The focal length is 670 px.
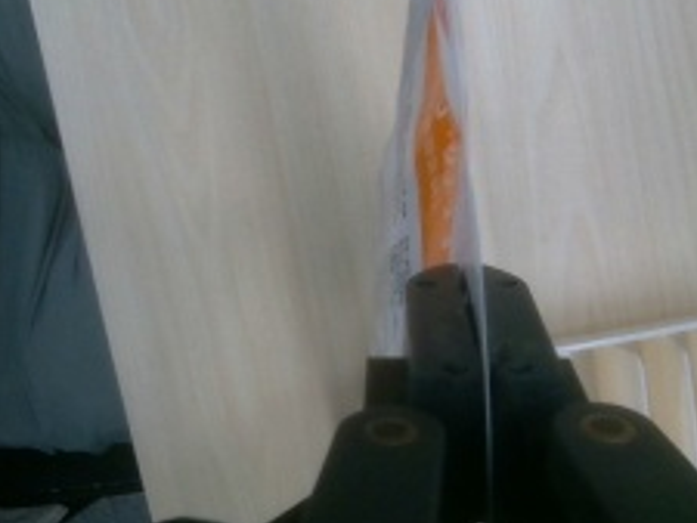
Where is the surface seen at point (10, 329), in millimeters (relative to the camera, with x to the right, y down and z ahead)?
(-204, 42, 422)

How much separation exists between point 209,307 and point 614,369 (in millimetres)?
210

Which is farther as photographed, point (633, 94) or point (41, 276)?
point (41, 276)

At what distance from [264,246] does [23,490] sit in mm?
312

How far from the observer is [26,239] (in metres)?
0.429

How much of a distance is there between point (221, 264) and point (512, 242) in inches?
5.92

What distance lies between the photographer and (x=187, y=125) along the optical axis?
1.148 feet

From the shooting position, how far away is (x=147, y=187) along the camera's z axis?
353 millimetres

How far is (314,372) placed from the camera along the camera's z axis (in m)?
0.352

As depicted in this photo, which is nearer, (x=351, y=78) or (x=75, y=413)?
(x=351, y=78)

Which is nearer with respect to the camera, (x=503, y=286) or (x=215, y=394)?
(x=503, y=286)

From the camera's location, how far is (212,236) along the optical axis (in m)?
0.352

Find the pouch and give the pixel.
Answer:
[435,146]

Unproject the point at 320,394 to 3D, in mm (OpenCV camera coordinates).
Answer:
(-14, 70, 353)

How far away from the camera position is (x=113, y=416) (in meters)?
0.435

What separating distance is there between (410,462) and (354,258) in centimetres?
28.2

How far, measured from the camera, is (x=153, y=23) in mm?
347

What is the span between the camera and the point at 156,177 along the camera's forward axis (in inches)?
13.87
